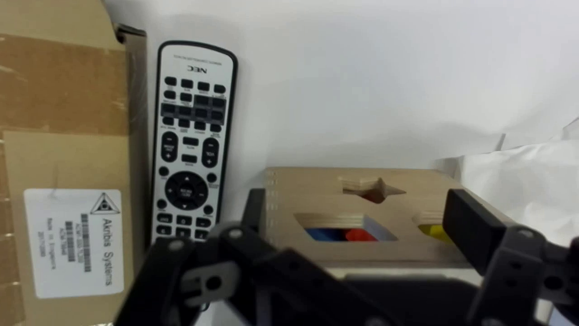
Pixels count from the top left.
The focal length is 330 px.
1. How far into the scene is the surface at (163, 193), counting from the camera? Report lengths in centimeters. Just the number.
22.9
2. How far into the scene is the remote at (195, 131), counting from the camera? Report lengths in centimeters. Just the number.
21.7
3. Now find how far the remote at (195, 131) is from the surface at (319, 83). Report lengths in centimeters. Just the number.
9.2
4. I need to know which is nearer the camera, the surface at (348, 116) or the surface at (130, 215).
surface at (130, 215)
5. How far is the surface at (542, 112) away from the surface at (130, 215)? Report lengths in centimeters. Just the number.
30.2
